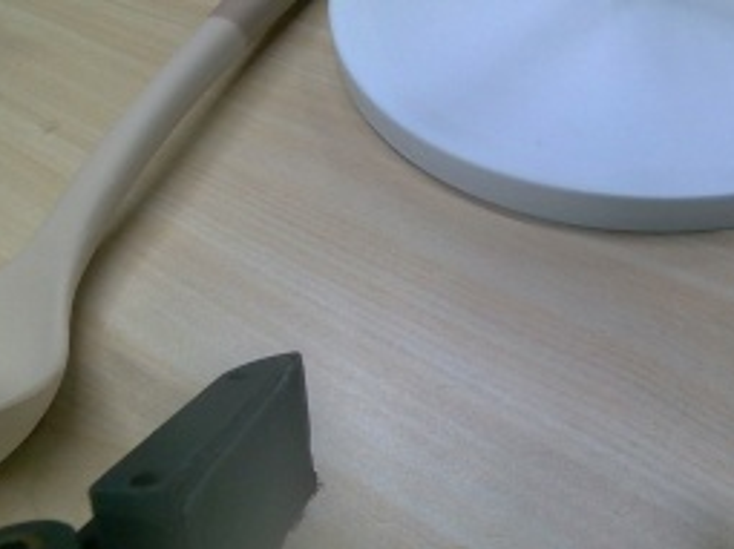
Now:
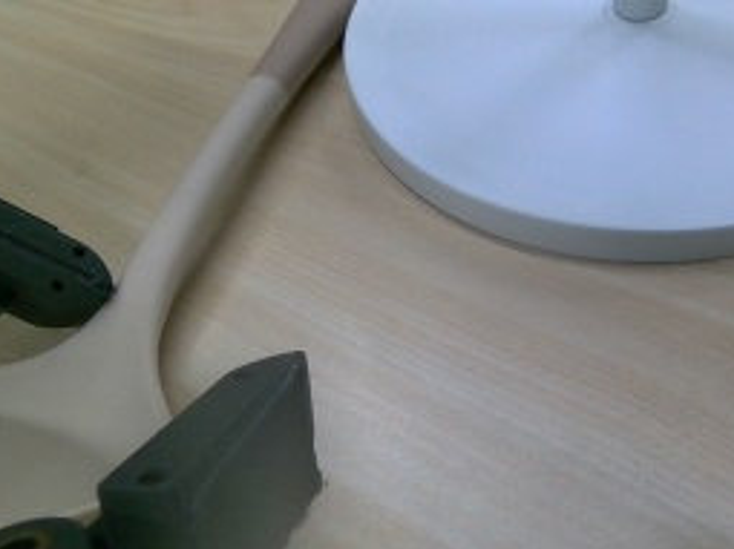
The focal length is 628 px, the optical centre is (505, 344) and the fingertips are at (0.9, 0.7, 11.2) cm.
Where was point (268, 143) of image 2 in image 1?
[225, 92]
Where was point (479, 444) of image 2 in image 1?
[467, 421]
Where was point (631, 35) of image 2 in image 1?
out of view
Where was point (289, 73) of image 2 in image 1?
[248, 17]
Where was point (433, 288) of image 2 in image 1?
[418, 256]
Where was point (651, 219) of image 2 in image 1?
[650, 186]
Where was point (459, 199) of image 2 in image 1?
[445, 161]
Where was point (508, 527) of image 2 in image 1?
[496, 509]
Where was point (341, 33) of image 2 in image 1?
out of view
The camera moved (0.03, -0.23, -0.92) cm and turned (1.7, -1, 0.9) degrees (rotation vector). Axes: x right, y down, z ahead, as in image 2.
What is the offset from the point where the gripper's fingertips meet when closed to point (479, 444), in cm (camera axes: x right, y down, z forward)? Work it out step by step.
Match in image 1: (467, 421)
Lens distortion: small
With the camera's turn undone = (467, 421) rotated by (-1.7, 1, -0.9) degrees = (479, 440)
Parallax in y = 440 - 444 = -4 px, too small to triangulate
Depth by eye ≈ 15.2 cm
Right of the camera = (x - centre x) * depth / focal length = (479 - 505) * 15.2 / 628 = -0.6 cm
Down from the camera = (y - centre y) * depth / focal length = (444 - 344) * 15.2 / 628 = 2.4 cm
From the fingertips = (right, down, depth) - fingertips = (-0.6, 2.4, 15.2) - (0.9, 0.7, 11.2) = (-1.5, 1.7, 4.0) cm
Between the fingers? no
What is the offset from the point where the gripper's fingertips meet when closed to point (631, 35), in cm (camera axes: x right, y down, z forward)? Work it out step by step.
Match in image 1: out of view, so can't triangulate
Depth by eye ≈ 21.1 cm
Right of the camera = (x - centre x) * depth / focal length = (631 - 505) * 21.1 / 628 = 4.2 cm
Down from the camera = (y - centre y) * depth / focal length = (35 - 344) * 21.1 / 628 = -10.4 cm
From the fingertips = (right, down, depth) - fingertips = (4.2, -10.4, 21.1) - (0.9, 0.7, 11.2) = (3.3, -11.1, 9.9) cm
Between the fingers? no
